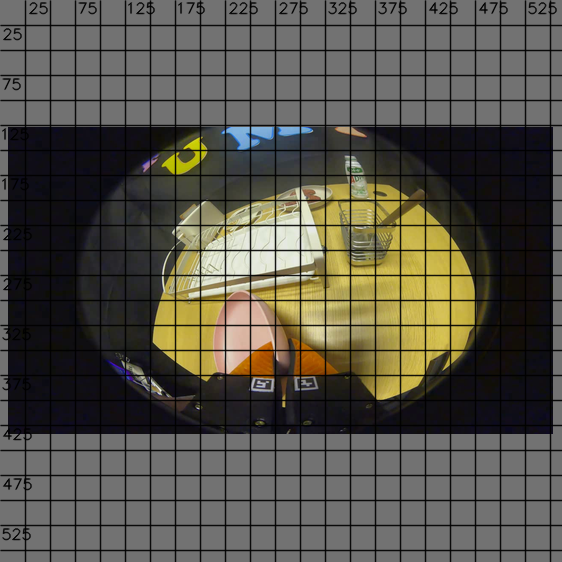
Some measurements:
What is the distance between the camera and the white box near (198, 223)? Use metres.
0.406
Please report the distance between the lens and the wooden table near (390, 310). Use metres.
0.160
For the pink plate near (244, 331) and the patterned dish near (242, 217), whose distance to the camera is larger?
patterned dish
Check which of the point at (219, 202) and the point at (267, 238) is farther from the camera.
point at (219, 202)
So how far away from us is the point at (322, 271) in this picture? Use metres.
0.181
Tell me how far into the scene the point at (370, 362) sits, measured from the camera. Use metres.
0.134
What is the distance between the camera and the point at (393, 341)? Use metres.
0.135
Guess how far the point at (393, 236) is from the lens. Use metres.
0.220
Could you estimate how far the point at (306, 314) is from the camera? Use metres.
0.214
